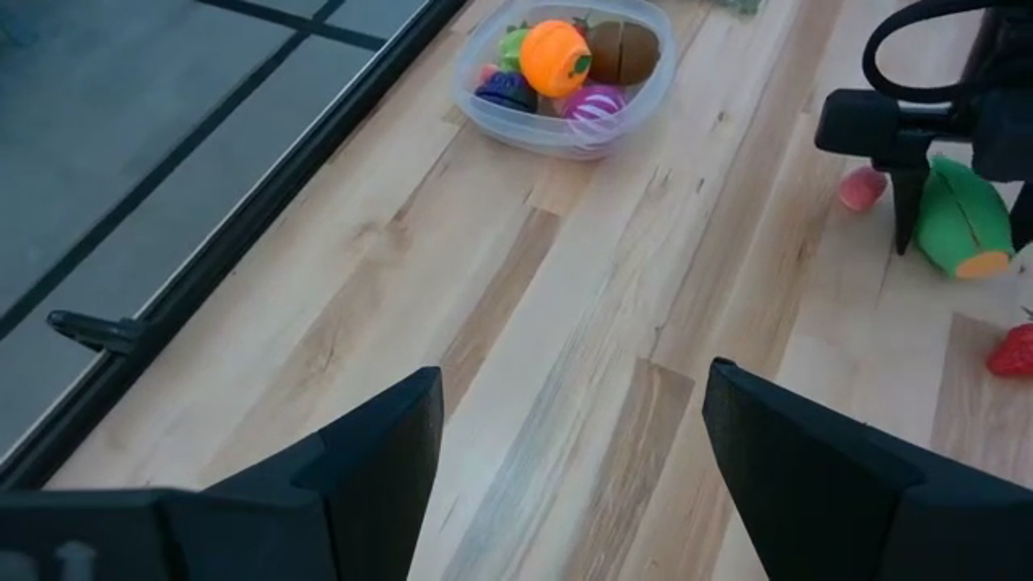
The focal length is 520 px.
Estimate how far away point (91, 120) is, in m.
1.902
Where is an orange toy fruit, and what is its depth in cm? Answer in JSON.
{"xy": [554, 49], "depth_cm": 39.2}
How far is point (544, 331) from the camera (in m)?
0.364
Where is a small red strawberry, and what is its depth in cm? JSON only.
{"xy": [1009, 362], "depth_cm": 30.5}
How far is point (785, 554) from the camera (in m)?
0.078
